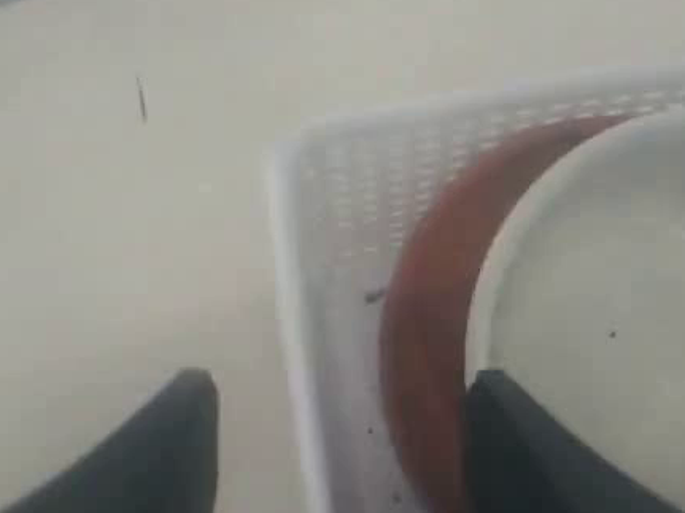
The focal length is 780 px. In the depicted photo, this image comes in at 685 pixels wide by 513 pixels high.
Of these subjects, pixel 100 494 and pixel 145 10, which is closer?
pixel 100 494

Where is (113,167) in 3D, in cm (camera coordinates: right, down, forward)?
(-9.0, -3.5, 30.8)

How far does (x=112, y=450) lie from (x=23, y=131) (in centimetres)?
25.6

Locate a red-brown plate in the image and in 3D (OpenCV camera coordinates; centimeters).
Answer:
(423,348), at (2.4, 2.7, 22.8)

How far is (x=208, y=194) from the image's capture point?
0.994 feet

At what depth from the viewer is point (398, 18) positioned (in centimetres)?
33.8

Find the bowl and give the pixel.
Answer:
(669,318)

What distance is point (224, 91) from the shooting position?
0.32 m

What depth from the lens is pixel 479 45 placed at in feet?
1.09

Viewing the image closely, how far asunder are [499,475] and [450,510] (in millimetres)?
130

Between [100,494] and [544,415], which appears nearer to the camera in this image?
[100,494]

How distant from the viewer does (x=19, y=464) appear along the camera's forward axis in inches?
10.43

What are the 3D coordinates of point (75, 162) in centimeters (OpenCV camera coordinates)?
(-10.5, -3.7, 30.9)

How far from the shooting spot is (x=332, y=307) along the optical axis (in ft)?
0.94

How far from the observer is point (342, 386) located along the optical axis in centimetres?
27.4

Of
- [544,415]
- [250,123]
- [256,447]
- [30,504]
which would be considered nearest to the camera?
[30,504]

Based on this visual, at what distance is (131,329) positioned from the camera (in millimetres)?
282

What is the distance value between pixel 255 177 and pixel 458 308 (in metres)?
0.12

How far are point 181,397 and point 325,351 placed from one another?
0.578 ft
